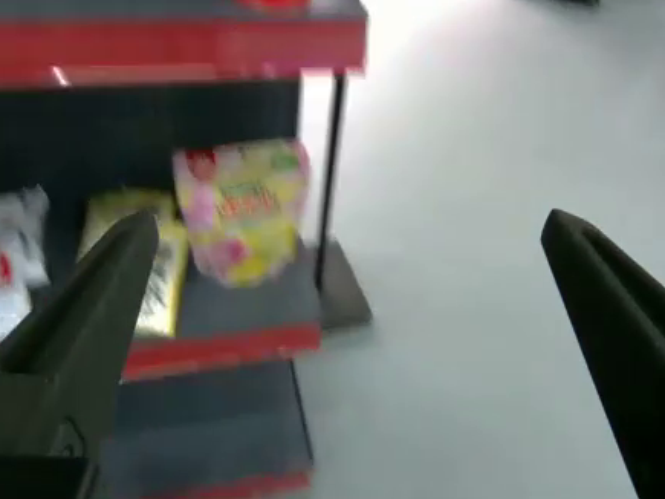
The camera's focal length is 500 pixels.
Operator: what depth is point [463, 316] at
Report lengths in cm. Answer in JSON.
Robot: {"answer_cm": 142}
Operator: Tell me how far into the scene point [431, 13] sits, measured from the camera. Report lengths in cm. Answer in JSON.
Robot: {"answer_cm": 275}
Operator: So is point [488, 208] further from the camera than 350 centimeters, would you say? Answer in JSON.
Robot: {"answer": false}
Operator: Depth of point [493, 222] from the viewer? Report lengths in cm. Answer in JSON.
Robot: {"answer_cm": 172}
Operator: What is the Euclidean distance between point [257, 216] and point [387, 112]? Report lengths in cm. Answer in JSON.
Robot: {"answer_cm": 152}
